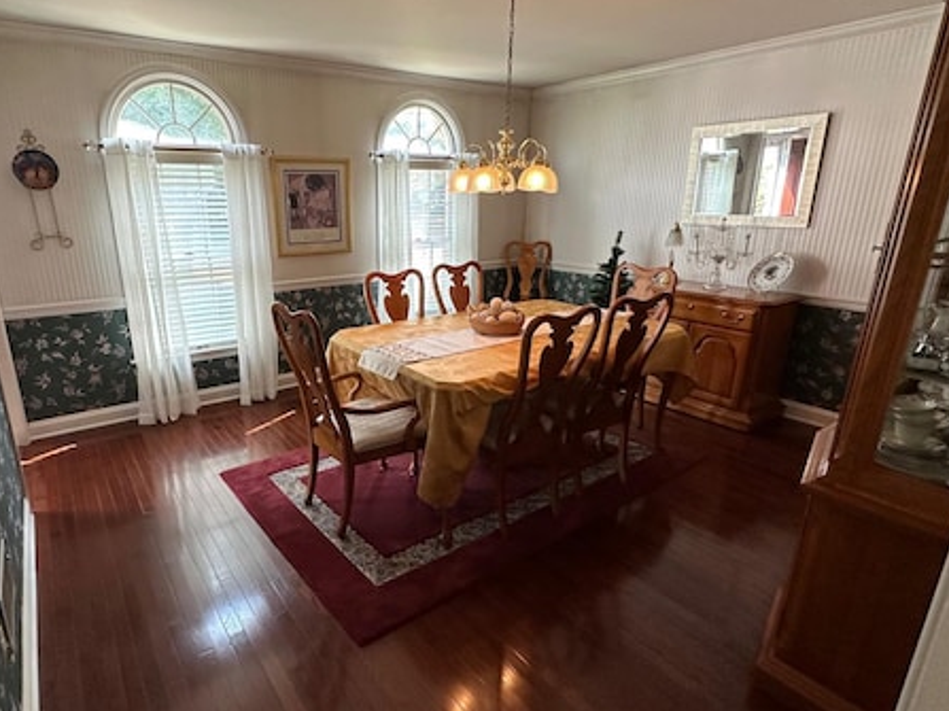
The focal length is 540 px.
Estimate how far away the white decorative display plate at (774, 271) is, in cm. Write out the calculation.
Edges: (750, 289), (793, 256)
Physical size ~ 35.5 cm
Size in the image = sqrt((793 - 750)**2 + (289 - 256)**2) = 54 px
Distance from the camera = focal length * physical size / size in the image = 540 * 35.5 / 54 = 355.0 cm
